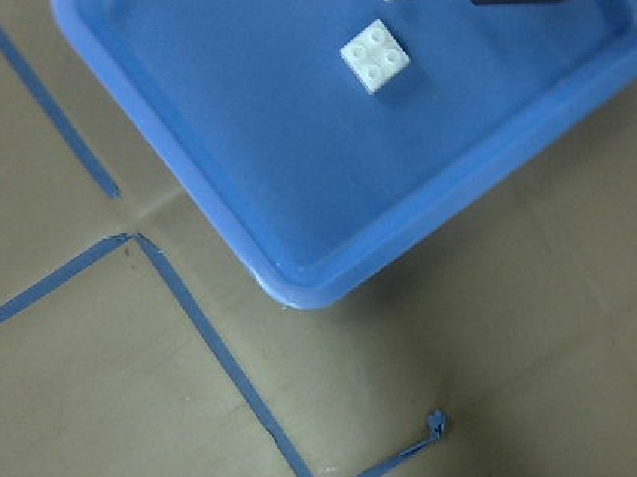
will need to grip the block seen at column 375, row 57, how wide is it
Options: 0.09 m | 0.03 m | 0.02 m | 0.06 m
0.03 m
The block seen at column 375, row 57 is how far from the camera?
Options: 0.17 m | 0.27 m | 0.46 m | 0.10 m
0.46 m
